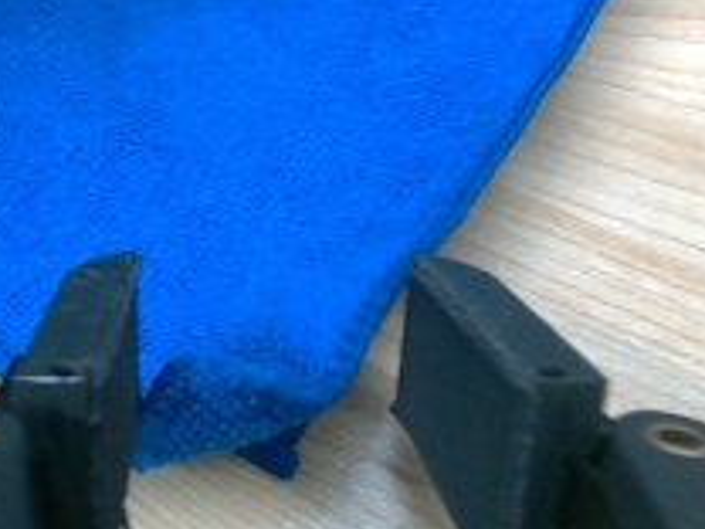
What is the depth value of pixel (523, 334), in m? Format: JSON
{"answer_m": 0.081}
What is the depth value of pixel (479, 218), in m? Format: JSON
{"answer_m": 0.138}
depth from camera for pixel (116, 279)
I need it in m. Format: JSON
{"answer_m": 0.088}
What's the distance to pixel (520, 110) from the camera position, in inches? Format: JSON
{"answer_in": 5.7}
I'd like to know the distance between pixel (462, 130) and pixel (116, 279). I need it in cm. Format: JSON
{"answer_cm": 7.1}
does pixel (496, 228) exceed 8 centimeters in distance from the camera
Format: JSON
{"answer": true}
